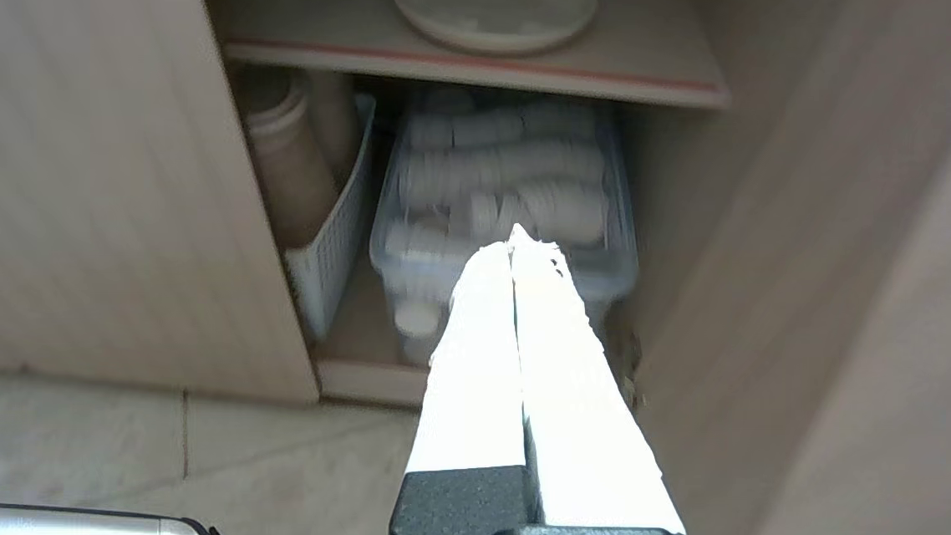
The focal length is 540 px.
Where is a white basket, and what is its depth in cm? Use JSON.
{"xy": [321, 261], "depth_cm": 67.1}
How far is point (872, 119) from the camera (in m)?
0.30
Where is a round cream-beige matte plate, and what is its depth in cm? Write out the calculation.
Position in the image: (485, 17)
Endpoints: (406, 18), (592, 18)
Apparent size = 592 - 406 = 186 px
Physical size ~ 17.9 cm
Depth = focal length * physical size / apparent size = 540 * 17.9 / 186 = 52.0 cm
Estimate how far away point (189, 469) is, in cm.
72.4
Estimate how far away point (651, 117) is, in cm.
66.5
